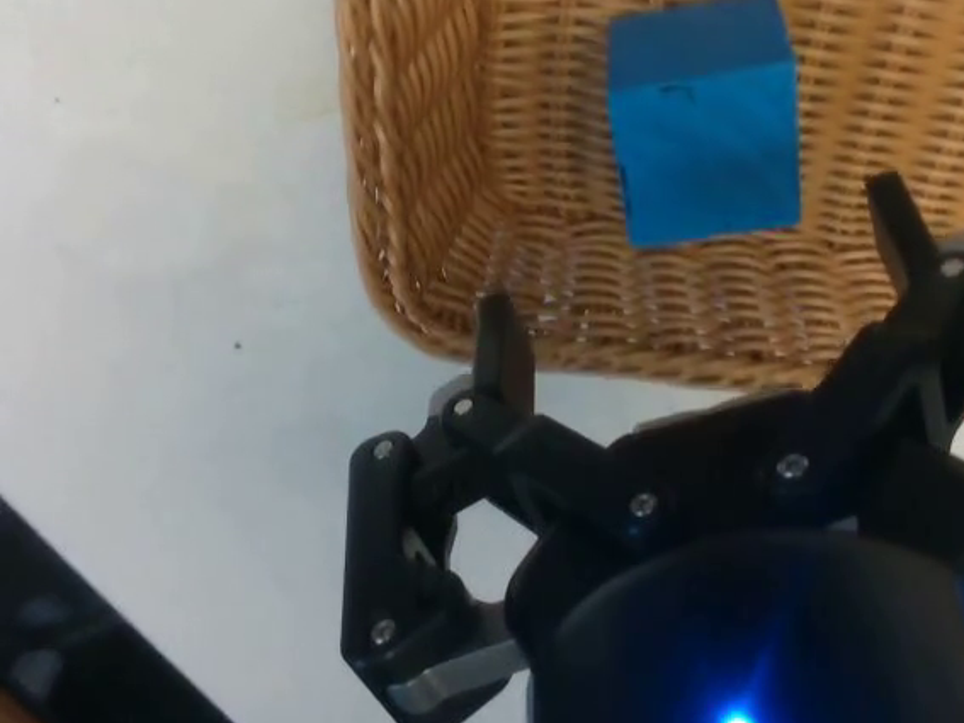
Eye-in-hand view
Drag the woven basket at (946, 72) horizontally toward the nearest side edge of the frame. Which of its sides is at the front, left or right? right
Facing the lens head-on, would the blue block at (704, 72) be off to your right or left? left
